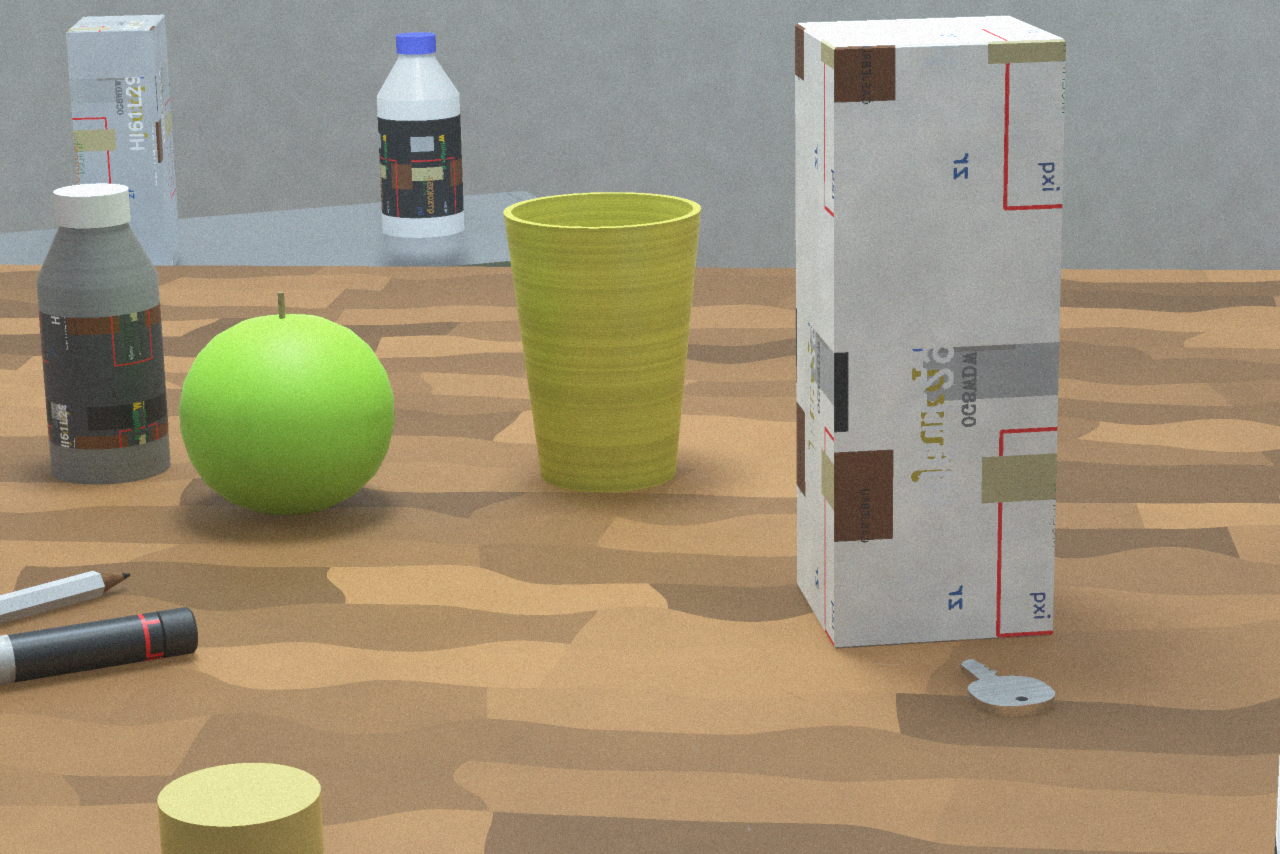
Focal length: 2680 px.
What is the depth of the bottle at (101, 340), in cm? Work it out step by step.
Real span ≈ 12.2 cm
Opposite edges: (89, 184), (112, 483)
Span in pixels = √((112 - 89)² + (483 - 184)²) = 300 px
Distance = focal length × real span / span in pixels = 2680 × 12.2 / 300 = 109.0 cm
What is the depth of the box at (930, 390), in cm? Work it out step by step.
Real span ≈ 20.6 cm
Opposite edges: (930, 19), (930, 642)
Span in pixels = 642 - 19 = 623 px
Distance = focal length × real span / span in pixels = 2680 × 20.6 / 623 = 88.6 cm
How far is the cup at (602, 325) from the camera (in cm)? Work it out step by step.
Real span ≈ 12.8 cm
Opposite edges: (602, 192), (602, 491)
Span in pixels = 491 - 192 = 299 px
Distance = focal length × real span / span in pixels = 2680 × 12.8 / 299 = 114.7 cm
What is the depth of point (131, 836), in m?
0.751
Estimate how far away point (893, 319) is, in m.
0.862
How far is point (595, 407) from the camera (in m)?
1.059
